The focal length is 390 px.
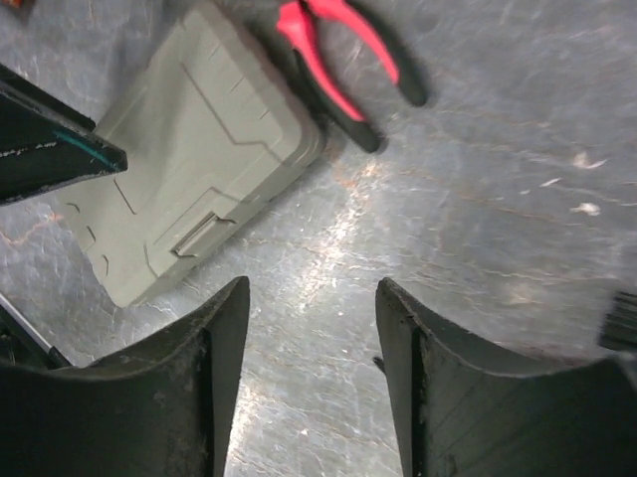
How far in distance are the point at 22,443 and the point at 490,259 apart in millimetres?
226

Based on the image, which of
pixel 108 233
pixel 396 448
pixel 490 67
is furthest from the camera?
pixel 108 233

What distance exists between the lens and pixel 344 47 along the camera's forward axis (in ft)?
0.81

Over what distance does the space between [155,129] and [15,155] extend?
0.256 feet

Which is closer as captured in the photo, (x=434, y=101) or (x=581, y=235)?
(x=581, y=235)

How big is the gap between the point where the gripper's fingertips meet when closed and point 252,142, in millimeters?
112

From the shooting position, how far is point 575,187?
0.670ft

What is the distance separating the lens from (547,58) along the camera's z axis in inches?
8.02

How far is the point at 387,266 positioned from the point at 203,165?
0.13 metres

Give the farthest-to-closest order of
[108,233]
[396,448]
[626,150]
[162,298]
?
1. [162,298]
2. [108,233]
3. [396,448]
4. [626,150]

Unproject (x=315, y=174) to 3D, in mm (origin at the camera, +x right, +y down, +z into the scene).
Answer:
(-1, -44, 263)

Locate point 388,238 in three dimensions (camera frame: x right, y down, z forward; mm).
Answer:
(45, -1, 247)

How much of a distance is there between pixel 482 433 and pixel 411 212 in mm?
188

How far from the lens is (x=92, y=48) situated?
33.5 centimetres

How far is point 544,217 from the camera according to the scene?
0.692 feet

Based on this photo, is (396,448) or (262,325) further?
(262,325)

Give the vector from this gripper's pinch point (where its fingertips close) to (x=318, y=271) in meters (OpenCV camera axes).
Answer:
(0.004, 0.004, 0.119)

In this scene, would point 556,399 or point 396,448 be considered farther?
point 396,448

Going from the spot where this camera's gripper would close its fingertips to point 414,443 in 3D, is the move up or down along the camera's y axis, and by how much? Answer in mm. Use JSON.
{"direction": "down", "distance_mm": 33}

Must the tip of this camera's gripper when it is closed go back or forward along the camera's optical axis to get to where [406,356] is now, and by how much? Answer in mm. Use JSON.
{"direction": "back", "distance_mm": 47}

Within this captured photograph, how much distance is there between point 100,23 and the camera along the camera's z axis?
328 mm

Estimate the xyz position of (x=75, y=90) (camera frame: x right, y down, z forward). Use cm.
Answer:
(-21.8, -13.5, 34.8)

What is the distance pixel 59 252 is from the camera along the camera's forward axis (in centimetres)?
37.8

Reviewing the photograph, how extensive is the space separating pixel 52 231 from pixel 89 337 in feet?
0.36

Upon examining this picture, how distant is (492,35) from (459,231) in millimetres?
110

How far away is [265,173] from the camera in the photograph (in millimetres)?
225

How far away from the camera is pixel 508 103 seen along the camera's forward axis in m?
0.21
